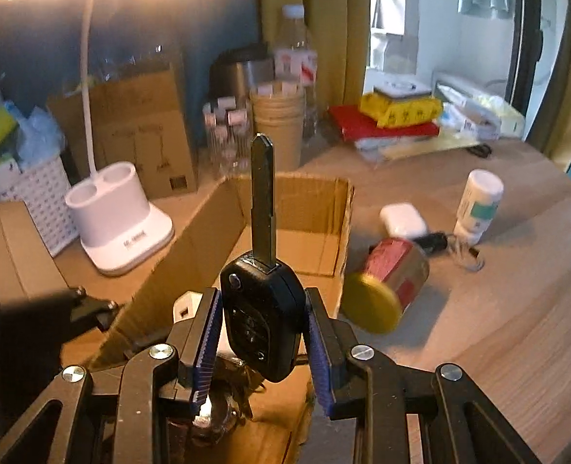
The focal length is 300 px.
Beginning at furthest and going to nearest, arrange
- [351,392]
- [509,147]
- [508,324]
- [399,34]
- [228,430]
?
1. [399,34]
2. [509,147]
3. [508,324]
4. [228,430]
5. [351,392]

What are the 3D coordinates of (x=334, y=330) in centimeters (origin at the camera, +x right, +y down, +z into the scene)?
(1.6, 3.2, 9.3)

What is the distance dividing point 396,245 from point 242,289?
0.533 ft

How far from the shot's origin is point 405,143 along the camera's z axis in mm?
461

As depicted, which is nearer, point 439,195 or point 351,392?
point 351,392

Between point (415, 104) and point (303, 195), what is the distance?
286 millimetres

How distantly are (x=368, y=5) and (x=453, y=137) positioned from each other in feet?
0.883

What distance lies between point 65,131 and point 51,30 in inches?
7.14

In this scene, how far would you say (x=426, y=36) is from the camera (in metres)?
1.807

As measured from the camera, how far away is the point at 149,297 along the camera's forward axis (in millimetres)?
194

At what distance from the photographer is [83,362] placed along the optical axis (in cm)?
19.4

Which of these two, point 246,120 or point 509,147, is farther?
point 509,147

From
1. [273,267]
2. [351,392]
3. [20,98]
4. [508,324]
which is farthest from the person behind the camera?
[20,98]

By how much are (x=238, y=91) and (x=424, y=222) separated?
299 millimetres

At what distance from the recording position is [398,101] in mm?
412

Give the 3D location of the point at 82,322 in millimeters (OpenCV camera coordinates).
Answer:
(-132, 62, 160)

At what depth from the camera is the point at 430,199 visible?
1.183ft

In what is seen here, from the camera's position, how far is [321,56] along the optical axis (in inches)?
16.99

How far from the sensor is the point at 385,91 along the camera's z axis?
0.419 metres

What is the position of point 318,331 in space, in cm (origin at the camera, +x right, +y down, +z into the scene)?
(1.1, 3.2, 9.2)

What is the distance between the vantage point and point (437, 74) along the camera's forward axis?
2025mm

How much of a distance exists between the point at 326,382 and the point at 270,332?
34mm

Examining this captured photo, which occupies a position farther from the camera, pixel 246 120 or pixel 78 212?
pixel 246 120
